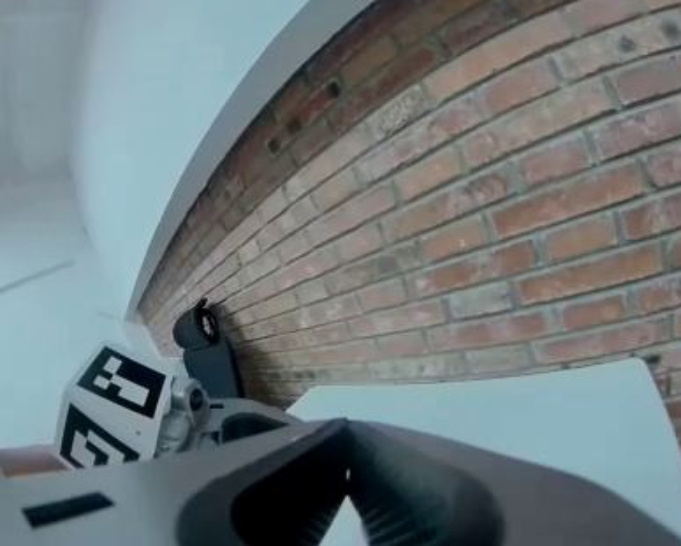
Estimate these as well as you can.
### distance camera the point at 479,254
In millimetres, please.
387 mm.

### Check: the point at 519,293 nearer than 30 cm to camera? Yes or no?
No.

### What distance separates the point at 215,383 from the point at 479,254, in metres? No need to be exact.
0.90 m.

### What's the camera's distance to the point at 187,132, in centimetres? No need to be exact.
51 cm.

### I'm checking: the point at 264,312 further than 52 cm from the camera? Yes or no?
Yes.

